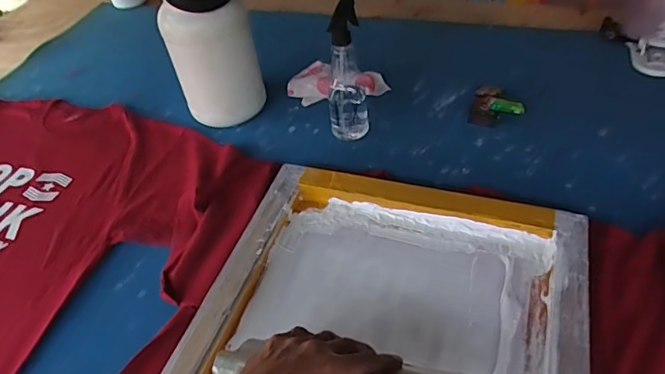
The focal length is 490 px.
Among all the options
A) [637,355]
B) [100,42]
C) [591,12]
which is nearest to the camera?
[637,355]

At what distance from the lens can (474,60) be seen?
1.03 m

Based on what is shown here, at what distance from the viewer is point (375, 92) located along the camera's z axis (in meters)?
0.98

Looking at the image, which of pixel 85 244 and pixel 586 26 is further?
pixel 586 26

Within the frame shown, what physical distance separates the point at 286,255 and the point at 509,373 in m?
0.33

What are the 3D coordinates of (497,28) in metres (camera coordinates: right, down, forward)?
(0.390, -0.374, 1.150)

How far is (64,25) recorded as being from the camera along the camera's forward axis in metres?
1.40

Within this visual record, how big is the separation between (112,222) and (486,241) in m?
0.58

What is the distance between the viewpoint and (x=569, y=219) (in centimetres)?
67.4

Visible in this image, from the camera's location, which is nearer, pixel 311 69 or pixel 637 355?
pixel 637 355

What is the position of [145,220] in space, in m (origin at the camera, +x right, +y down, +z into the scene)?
(-0.301, 0.054, 0.800)

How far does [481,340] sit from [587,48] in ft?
2.41

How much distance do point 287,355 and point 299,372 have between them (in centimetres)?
2.4

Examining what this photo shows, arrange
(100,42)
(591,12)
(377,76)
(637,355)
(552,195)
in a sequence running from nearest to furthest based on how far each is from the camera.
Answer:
(637,355) < (552,195) < (377,76) < (591,12) < (100,42)

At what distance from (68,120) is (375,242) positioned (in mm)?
706

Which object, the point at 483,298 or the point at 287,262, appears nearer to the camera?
the point at 483,298

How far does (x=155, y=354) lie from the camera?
607 millimetres

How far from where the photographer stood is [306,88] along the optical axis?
3.259 feet

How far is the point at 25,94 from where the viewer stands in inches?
44.23

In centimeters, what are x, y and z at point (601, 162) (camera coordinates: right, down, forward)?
(43.8, -4.0, 79.1)

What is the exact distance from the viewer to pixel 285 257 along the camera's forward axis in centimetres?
71.7

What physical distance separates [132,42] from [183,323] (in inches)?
38.77

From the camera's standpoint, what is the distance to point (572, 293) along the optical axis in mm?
597
